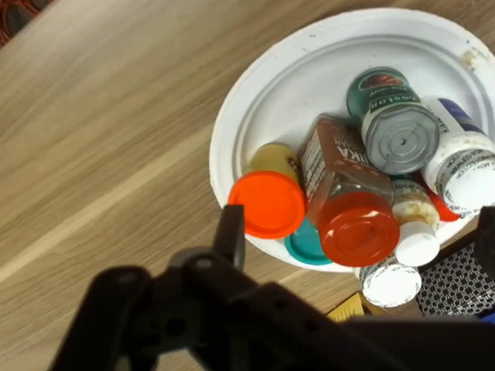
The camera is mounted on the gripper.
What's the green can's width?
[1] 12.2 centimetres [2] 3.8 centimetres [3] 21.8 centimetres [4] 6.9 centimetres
[2] 3.8 centimetres
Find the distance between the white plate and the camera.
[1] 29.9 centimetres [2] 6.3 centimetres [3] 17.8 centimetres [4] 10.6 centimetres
[1] 29.9 centimetres
